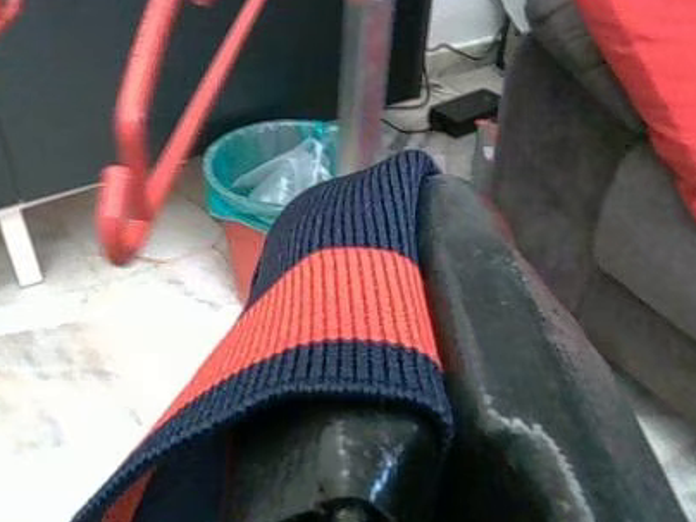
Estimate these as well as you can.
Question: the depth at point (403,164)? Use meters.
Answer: The distance from the camera to point (403,164) is 0.088 m.

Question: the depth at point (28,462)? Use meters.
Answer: The distance from the camera to point (28,462) is 0.889 m.

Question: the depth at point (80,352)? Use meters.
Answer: The distance from the camera to point (80,352) is 1.041 m.

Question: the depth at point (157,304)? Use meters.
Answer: The distance from the camera to point (157,304) is 1.135 m.

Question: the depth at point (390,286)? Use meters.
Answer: The distance from the camera to point (390,286) is 0.066 m.

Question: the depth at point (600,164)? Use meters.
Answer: The distance from the camera to point (600,164) is 0.891 m.

